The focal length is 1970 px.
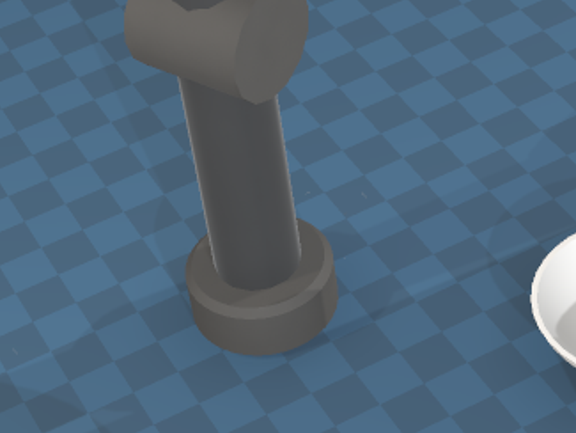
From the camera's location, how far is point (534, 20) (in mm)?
1197

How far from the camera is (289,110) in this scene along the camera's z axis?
116.1 cm

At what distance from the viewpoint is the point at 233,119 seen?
92.9cm

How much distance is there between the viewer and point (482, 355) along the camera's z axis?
1.00 metres

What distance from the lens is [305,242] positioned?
40.48 inches

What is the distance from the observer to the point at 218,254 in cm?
100.1
